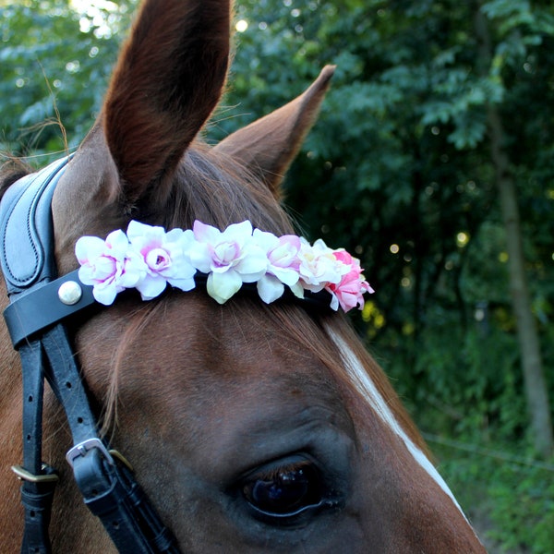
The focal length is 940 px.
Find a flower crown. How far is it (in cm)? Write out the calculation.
Pixel: (216, 262)
Endpoints: (78, 257), (360, 270)
Span in pixels = sqrt((360 - 78)^2 + (270 - 257)^2) = 282 px
Real span: about 23.0 cm
Depth = focal length * real span / span in pixels = 940 * 23.0 / 282 = 76.7 cm
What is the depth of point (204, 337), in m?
0.74
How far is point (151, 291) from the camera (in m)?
0.75
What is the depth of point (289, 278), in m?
0.78
